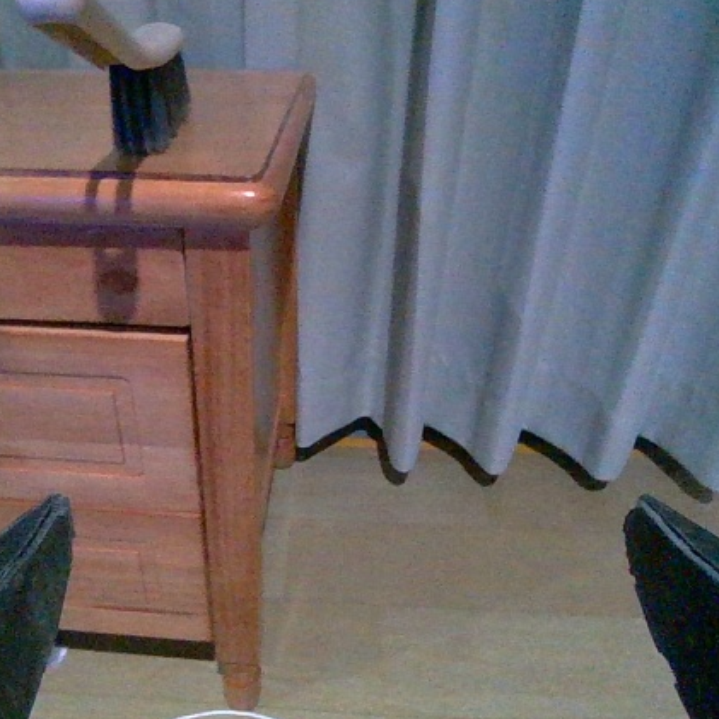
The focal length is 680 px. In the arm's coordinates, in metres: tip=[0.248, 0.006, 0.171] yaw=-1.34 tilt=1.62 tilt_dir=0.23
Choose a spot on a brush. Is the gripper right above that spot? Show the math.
Brush: pixel (149, 91)
Going straight down, the gripper lands: below the picture
Offset right in the picture ~ -0.093 m
Offset up in the picture ~ 0.355 m
Picture right, in the arm's axes = (cos(yaw), sin(yaw)) = (cos(-1.34), sin(-1.34)) = (0.229, -0.973)
Picture up, in the arm's axes = (-sin(yaw), cos(yaw)) = (0.973, 0.229)
Move = offset right * picture right + offset up * picture up = -0.093 * (0.229, -0.973) + 0.355 * (0.973, 0.229) = (0.324, 0.172) m
Target = tip + move = (0.248, 0.006) + (0.324, 0.172) = (0.572, 0.178) m
Length of the move = sqrt(0.324**2 + 0.172**2) = 0.367 m
Lined up (within 0.02 m)? 0.367 >= 0.02, so no
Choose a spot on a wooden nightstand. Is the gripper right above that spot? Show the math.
Wooden nightstand: pixel (2, 313)
Going straight down, the gripper lands: below the picture
Offset right in the picture ~ -0.191 m
Offset up in the picture ~ 0.310 m
Picture right, in the arm's axes = (cos(yaw), sin(yaw)) = (cos(-1.34), sin(-1.34)) = (0.229, -0.973)
Picture up, in the arm's axes = (-sin(yaw), cos(yaw)) = (0.973, 0.229)
Move = offset right * picture right + offset up * picture up = -0.191 * (0.229, -0.973) + 0.310 * (0.973, 0.229) = (0.258, 0.257) m
Target = tip + move = (0.248, 0.006) + (0.258, 0.257) = (0.506, 0.263) m
Length of the move = sqrt(0.258**2 + 0.257**2) = 0.364 m
Lined up (within 0.02 m)? 0.364 >= 0.02, so no
